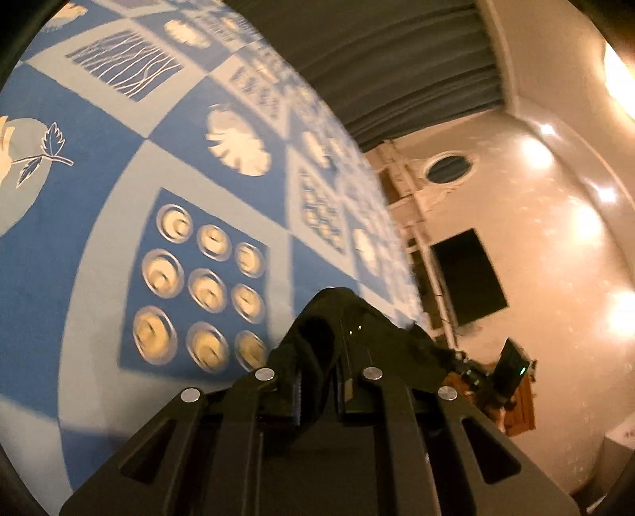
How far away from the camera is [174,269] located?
16.4cm

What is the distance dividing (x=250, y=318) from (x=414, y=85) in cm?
324.2

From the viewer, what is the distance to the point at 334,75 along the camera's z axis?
2080 millimetres

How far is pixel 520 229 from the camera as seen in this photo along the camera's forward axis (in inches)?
74.35

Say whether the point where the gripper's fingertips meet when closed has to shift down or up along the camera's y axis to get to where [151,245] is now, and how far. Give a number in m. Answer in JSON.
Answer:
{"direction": "up", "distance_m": 0.050}

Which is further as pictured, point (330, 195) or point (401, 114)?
point (401, 114)

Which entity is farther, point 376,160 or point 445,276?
point 376,160

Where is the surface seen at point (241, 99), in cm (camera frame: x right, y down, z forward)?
(-14.3, -31.2, 36.1)

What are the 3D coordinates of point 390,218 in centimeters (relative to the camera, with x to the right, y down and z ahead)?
(41.2, -26.8, 131.6)

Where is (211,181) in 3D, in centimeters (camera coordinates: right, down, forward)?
(-11.5, -9.1, 23.4)

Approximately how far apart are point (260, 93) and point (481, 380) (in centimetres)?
74.0

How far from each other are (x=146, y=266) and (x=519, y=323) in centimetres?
253.8

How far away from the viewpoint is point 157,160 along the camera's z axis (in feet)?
0.576

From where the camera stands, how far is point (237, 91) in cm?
35.6

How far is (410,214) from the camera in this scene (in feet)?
7.947

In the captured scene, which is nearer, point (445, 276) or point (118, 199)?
point (118, 199)

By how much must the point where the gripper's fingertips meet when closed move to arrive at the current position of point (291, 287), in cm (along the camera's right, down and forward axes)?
(-3.1, -0.8, 15.9)

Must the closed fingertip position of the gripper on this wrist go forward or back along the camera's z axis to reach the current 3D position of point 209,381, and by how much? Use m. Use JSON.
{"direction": "forward", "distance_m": 0.022}

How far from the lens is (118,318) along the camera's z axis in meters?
0.113

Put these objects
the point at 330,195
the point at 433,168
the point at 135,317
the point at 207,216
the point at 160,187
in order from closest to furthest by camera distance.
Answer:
the point at 135,317 → the point at 160,187 → the point at 207,216 → the point at 330,195 → the point at 433,168

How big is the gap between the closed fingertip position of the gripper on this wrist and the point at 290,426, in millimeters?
69

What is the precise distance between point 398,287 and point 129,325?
0.803m

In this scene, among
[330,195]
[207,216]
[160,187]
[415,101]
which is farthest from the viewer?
[415,101]

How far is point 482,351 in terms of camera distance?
1741 mm

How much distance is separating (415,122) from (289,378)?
3.494 metres

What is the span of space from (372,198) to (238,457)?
3.659ft

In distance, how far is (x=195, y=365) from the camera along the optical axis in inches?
5.85
